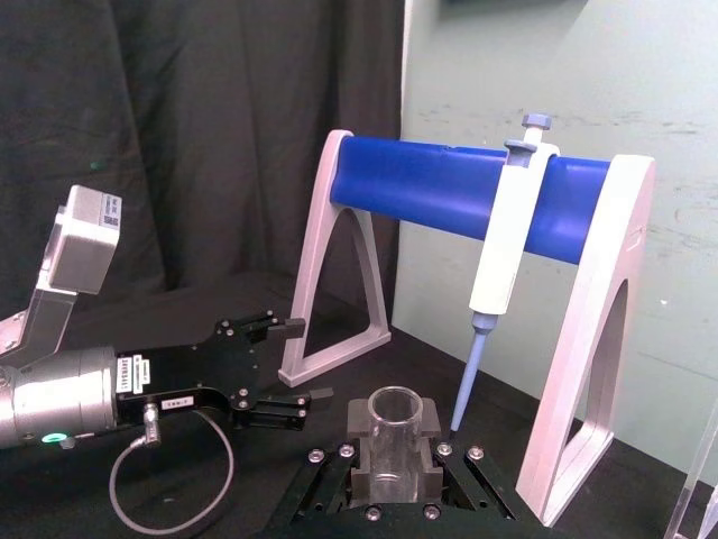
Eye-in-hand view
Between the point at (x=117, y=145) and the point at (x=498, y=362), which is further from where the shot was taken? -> The point at (x=498, y=362).
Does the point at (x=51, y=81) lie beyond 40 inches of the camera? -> No.
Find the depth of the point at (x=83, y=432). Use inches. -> 11.4 inches.
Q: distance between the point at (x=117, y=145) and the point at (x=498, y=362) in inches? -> 30.7 inches.
